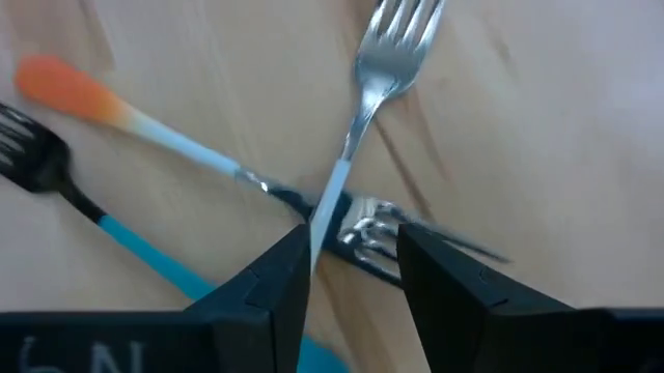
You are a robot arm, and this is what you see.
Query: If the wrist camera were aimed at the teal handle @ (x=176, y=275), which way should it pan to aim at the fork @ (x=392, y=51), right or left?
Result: right
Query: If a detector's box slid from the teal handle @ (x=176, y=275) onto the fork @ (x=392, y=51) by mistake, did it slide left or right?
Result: right
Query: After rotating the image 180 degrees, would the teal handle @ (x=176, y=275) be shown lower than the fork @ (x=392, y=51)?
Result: no
